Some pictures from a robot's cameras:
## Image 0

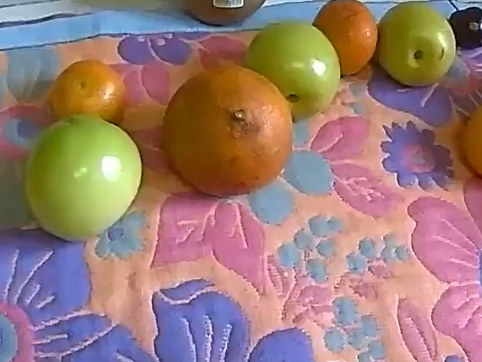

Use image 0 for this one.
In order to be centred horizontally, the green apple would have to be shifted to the right.
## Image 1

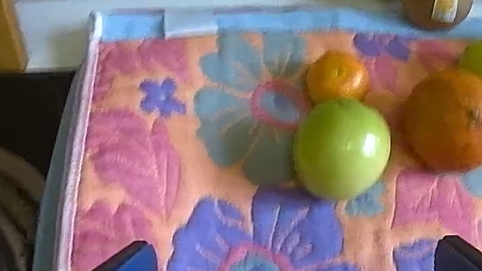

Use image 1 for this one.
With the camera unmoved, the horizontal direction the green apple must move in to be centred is left.
